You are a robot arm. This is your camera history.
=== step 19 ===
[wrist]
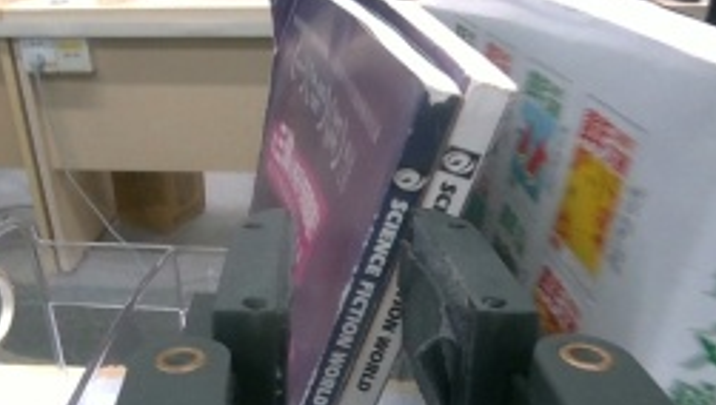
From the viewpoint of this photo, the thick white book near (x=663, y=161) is 11 cm away.
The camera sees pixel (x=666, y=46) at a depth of 11 cm.
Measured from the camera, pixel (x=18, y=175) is 223 cm away.
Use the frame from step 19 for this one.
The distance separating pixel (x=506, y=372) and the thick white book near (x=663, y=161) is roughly 5 cm.
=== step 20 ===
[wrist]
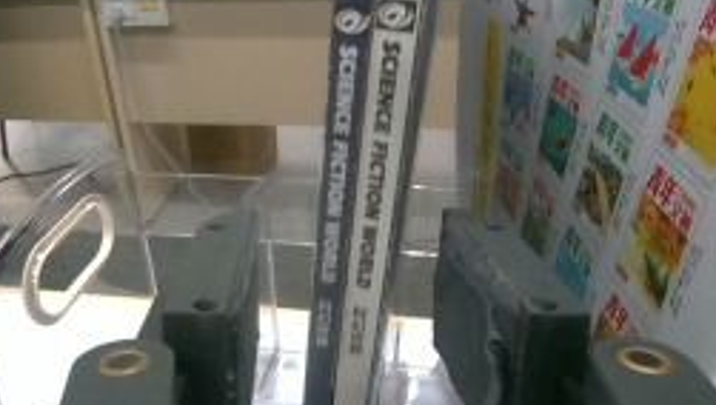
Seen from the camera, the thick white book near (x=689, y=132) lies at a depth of 14 cm.
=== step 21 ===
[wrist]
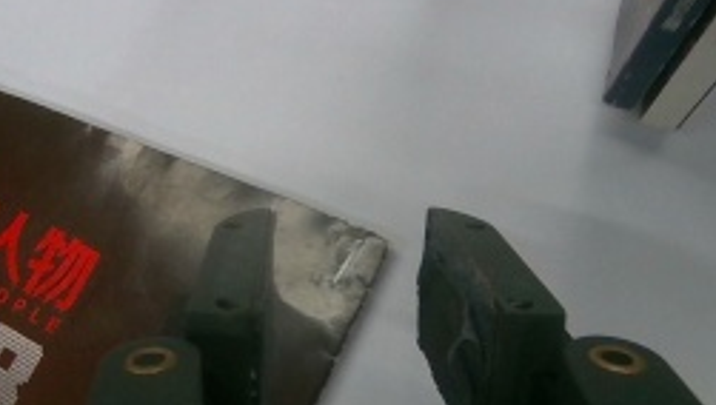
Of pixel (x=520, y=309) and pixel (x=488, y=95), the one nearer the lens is pixel (x=520, y=309).
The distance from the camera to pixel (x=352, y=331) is 14 cm.
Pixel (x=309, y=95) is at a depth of 17 cm.
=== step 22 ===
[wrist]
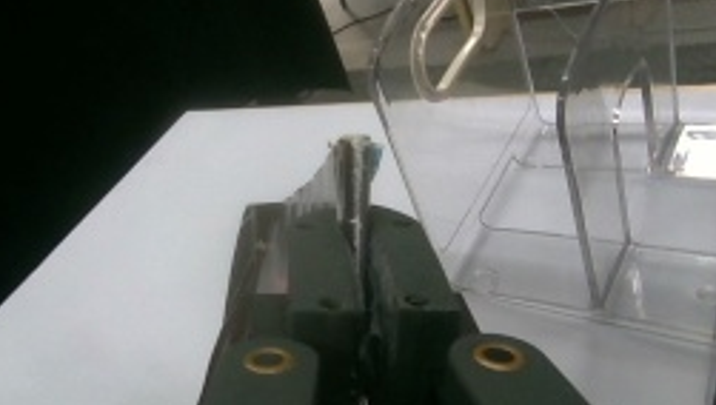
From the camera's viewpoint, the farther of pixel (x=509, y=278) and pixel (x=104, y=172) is pixel (x=104, y=172).
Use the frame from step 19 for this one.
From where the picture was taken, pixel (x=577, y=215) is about 13 cm away.
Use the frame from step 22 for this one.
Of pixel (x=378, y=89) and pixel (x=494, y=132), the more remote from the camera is pixel (x=494, y=132).
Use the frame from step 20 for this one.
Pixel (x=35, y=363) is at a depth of 37 cm.
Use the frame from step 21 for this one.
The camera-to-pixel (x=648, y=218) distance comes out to 14 cm.
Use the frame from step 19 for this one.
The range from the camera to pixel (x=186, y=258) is 32 cm.
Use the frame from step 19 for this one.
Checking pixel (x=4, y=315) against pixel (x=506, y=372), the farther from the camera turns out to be pixel (x=4, y=315).
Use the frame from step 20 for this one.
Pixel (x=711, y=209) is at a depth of 13 cm.
